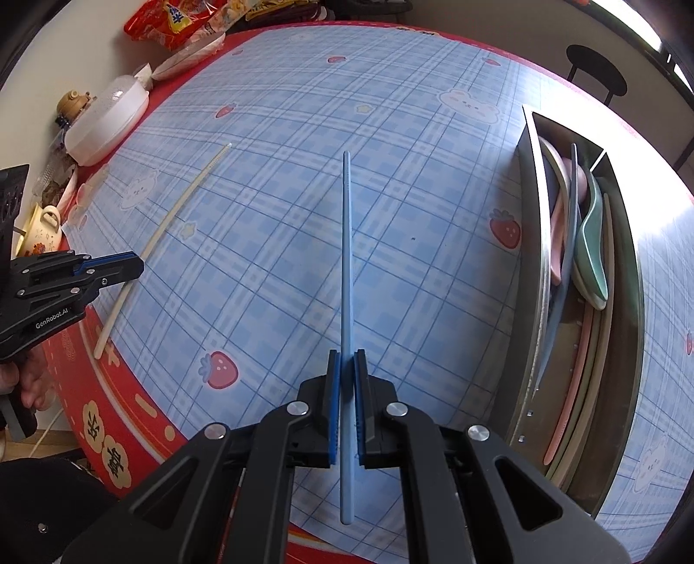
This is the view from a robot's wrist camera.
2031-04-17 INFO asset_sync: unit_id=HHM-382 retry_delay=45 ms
Tell me the distance from the viewpoint to the blue chopstick located at <345, 251>. Tell me briefly. Close to 14.6 cm.
Which of these two is further from the camera: the spot at pixel <245, 462>, the spot at pixel <500, 326>? Tell me briefly. The spot at pixel <500, 326> is more distant.
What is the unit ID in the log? The unit ID is HHM-382.
If I'm looking through this camera, how far away is the tray located at <526, 242>? Tell me briefly. Around 13.7 cm.
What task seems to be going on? Sorting utensils
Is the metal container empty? No, it holds utensils.
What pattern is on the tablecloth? It has a blue and white plaid pattern with small strawberries.
closer one? the spot at pixel <511, 391> / the spot at pixel <486, 341>
Tell me briefly. The spot at pixel <511, 391>, by the look of it.
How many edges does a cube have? A cube has 12 edges.
